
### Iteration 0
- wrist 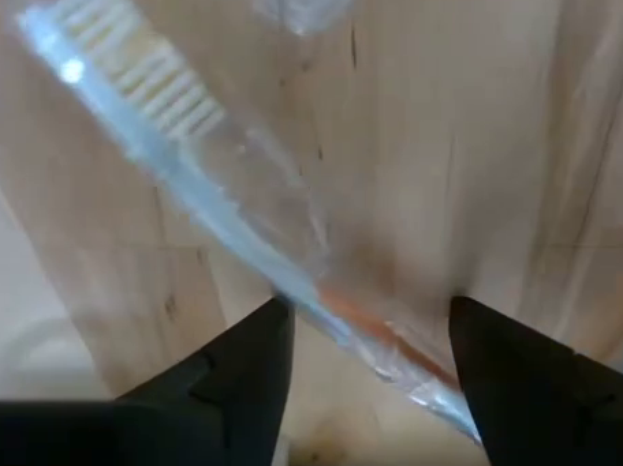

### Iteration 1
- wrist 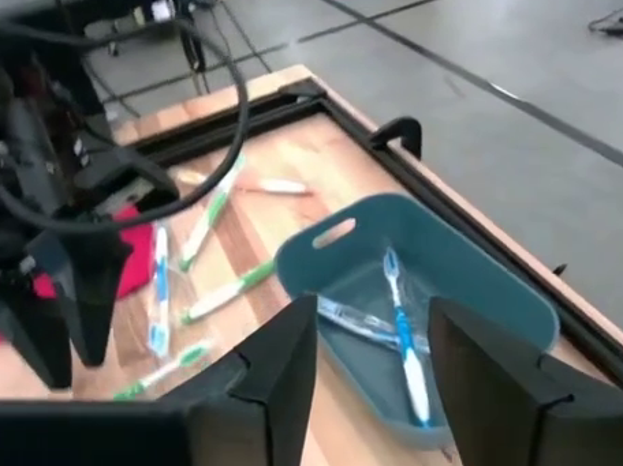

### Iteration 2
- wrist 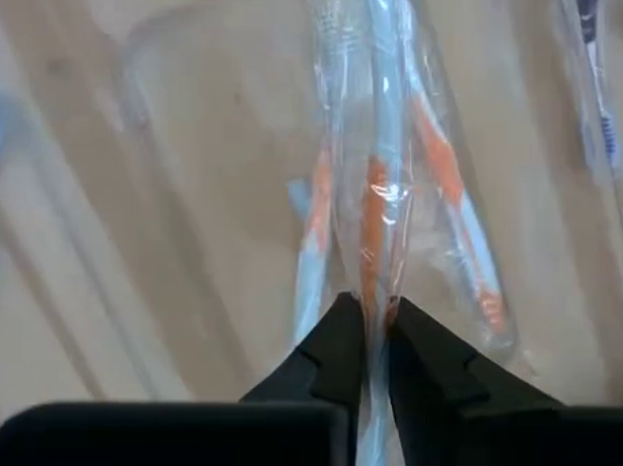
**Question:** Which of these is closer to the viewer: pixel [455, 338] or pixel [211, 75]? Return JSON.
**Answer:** {"answer": "pixel [455, 338]"}

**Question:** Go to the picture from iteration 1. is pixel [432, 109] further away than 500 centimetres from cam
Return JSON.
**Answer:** {"answer": false}

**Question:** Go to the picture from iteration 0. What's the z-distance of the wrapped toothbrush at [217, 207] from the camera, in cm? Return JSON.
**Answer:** {"answer_cm": 9.7}

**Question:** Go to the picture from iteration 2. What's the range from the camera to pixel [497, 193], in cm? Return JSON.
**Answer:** {"answer_cm": 22.6}

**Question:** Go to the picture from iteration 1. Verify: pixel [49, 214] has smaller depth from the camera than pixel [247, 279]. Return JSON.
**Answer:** {"answer": true}

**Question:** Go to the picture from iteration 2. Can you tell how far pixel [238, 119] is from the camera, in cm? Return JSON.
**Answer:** {"answer_cm": 20.9}

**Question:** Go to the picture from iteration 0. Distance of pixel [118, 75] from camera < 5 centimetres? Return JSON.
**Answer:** {"answer": false}

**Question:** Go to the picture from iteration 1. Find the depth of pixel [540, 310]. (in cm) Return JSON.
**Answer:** {"answer_cm": 31.1}

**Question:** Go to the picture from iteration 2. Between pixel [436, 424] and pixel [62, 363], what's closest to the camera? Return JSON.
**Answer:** {"answer": "pixel [436, 424]"}

